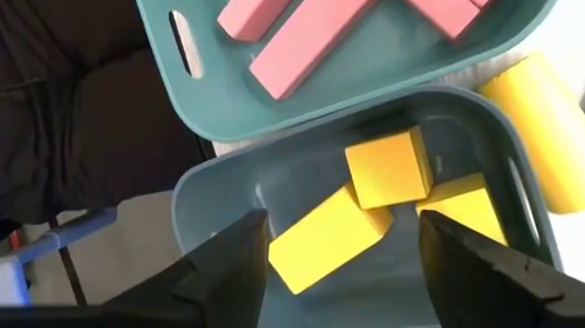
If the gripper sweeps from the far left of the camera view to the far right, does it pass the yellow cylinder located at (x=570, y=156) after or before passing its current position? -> after
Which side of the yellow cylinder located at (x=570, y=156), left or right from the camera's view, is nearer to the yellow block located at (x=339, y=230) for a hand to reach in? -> left
